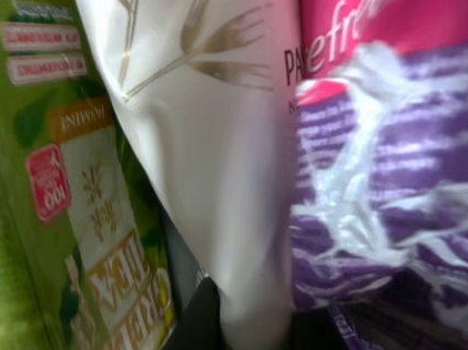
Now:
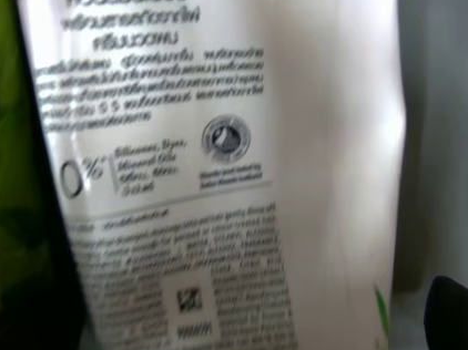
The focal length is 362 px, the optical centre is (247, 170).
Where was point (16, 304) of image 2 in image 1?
on the gripper
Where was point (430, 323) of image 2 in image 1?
on the gripper
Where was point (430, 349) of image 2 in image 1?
on the gripper
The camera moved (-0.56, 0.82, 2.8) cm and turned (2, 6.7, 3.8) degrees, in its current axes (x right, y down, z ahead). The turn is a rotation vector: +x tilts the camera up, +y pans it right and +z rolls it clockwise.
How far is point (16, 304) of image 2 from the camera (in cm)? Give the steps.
Match in image 1: it moves with the camera, so can't triangulate
Estimated depth ≈ 7.2 cm
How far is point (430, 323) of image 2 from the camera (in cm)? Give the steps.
Match in image 1: it moves with the camera, so can't triangulate
Estimated depth ≈ 8.4 cm
